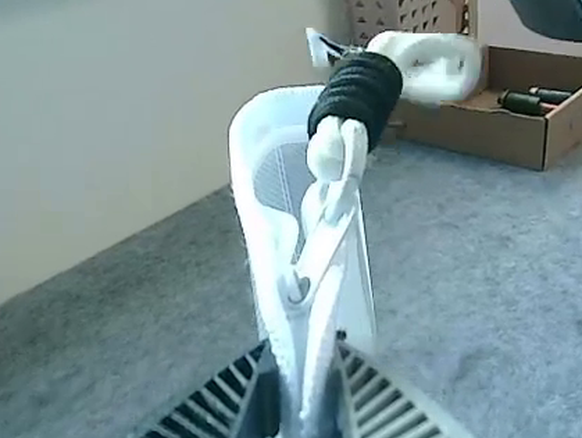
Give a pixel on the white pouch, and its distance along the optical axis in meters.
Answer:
(281,188), 0.188 meters

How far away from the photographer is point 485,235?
525mm

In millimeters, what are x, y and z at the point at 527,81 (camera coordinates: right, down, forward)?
(293, -170, 785)

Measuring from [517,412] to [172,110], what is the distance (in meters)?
0.420

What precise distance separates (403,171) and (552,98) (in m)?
0.189

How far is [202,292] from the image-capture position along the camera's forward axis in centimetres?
50.9

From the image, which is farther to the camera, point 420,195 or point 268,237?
point 420,195

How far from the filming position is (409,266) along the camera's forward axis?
0.505 m

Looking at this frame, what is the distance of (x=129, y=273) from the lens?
0.551 metres

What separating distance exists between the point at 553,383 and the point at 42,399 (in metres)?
0.335

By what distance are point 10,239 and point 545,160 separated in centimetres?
49.5

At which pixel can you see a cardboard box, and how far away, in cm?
(528, 131), 61.4 cm

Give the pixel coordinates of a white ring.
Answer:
(424, 61)

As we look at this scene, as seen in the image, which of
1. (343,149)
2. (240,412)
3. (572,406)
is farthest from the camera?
(572,406)

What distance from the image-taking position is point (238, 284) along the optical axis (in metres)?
0.512

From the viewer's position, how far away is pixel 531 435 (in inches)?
13.82

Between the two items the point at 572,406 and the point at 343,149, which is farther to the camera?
the point at 572,406

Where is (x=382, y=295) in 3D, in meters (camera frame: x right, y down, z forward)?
(0.070, 0.059, 0.478)

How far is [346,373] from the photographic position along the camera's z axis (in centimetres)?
12.8

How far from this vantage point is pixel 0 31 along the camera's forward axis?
0.506 meters
